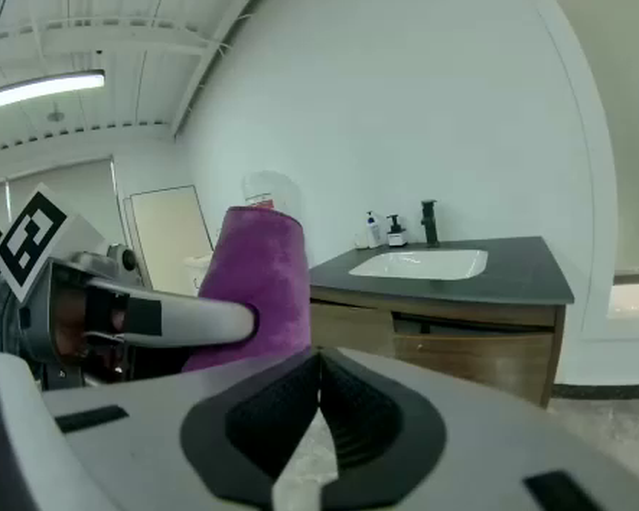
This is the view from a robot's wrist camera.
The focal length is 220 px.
In this photo, of the spot at pixel (408, 123) and the spot at pixel (354, 430), the one closer to the camera is the spot at pixel (354, 430).
The spot at pixel (139, 113) has a depth from the camera of 221cm.
In this image, the depth of the spot at pixel (323, 172) is roughly 117cm.
The spot at pixel (416, 225) sits 91cm from the camera.
Seen from the camera, the spot at pixel (186, 188) lies at a depth of 273cm.
The image puts the spot at pixel (142, 175) at a depth of 250cm.
Between the spot at pixel (354, 430) and the spot at pixel (142, 175), the distance is 374cm.
